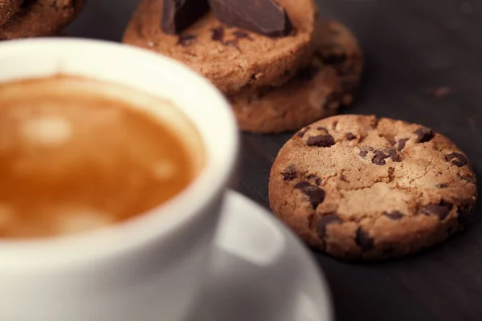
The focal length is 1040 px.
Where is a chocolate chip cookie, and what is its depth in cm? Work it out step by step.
Location: (372, 187)
Edge pixels: (269, 182), (476, 192)
Apparent size = sqrt((476 - 269)**2 + (192 - 182)**2) = 207 px
Actual size ~ 5.9 cm
Distance from the camera = focal length * actual size / apparent size = 1040 * 5.9 / 207 = 29.6 cm
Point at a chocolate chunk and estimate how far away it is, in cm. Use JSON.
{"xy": [312, 193], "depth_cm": 29.2}
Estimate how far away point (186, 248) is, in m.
0.208
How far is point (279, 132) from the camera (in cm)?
34.2
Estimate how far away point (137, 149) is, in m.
0.220
